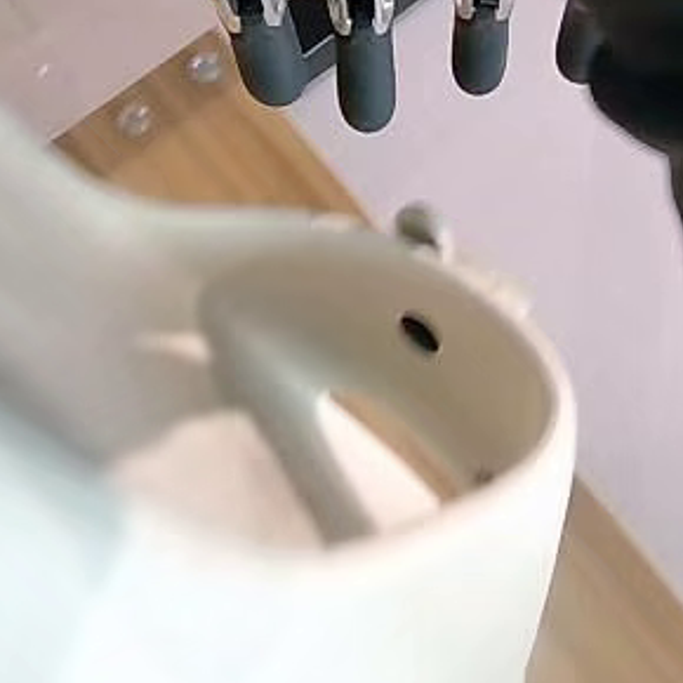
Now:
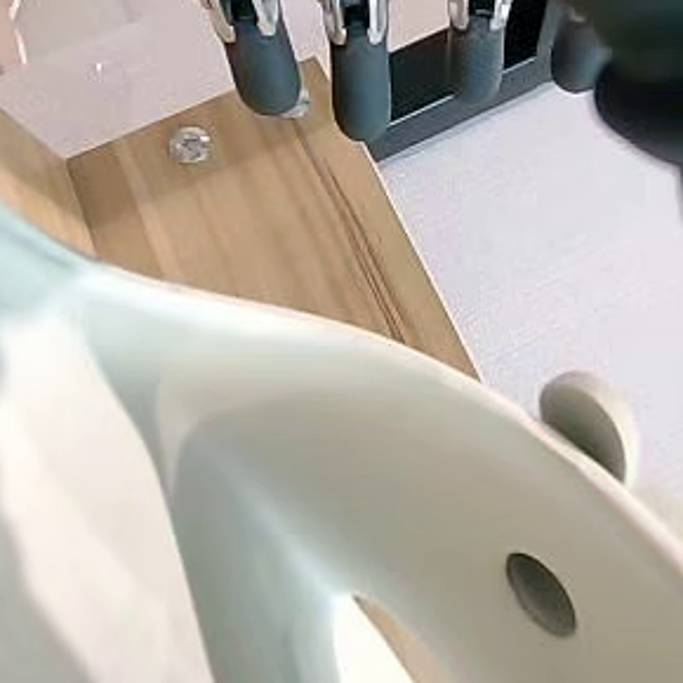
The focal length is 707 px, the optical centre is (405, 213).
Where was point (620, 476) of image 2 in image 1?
[439, 251]
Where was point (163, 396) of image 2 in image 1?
[175, 278]
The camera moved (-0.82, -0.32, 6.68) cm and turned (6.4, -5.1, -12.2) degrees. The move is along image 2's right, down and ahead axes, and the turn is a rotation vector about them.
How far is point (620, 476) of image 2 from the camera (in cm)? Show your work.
In image 1: (439, 251)
Lens distortion: small
Corrected for the turn = (439, 251) rotated by (-6.4, 5.1, 12.2) degrees = (485, 344)
Disparity in x = 485 - 620 = -135 px
Pixels from centre = 485 - 405 = 80 px
Depth = (focal length * move right - pixels from centre * move ahead) / disparity = (707 * (-0.82) - 80 * 6.68) / (-135) = (-579.74 - 534.4) / (-135) = -1114.14 / (-135) = 8.3 cm
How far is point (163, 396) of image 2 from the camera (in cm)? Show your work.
In image 1: (175, 278)
Lens distortion: small
Corrected for the turn = (175, 278) rotated by (-6.4, 5.1, 12.2) degrees = (223, 312)
Disparity in y = 312 - 396 = -84 px
Pixels from centre = 312 - 213 = 99 px
Depth = (focal length * move down - pixels from centre * move ahead) / disparity = (707 * (-0.32) - 99 * 6.68) / (-84) = (-226.24 - 661.32) / (-84) = -887.56 / (-84) = 10.6 cm
